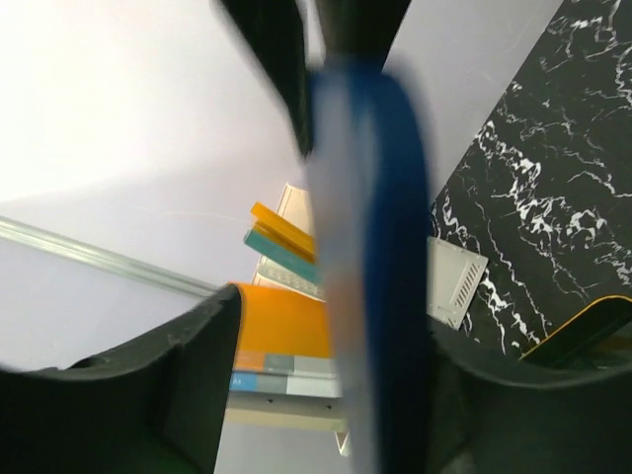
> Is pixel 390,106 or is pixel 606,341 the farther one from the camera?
Pixel 606,341.
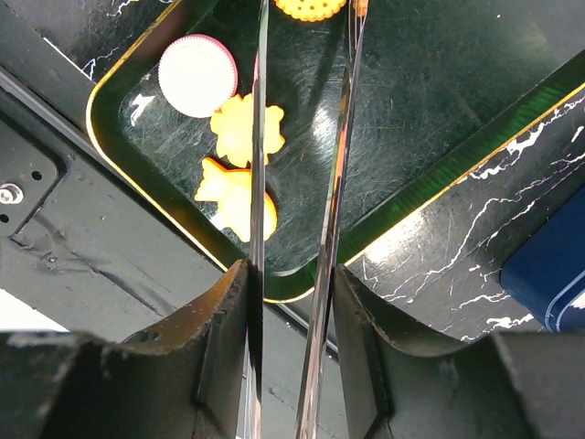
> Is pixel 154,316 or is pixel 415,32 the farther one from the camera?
Pixel 154,316.
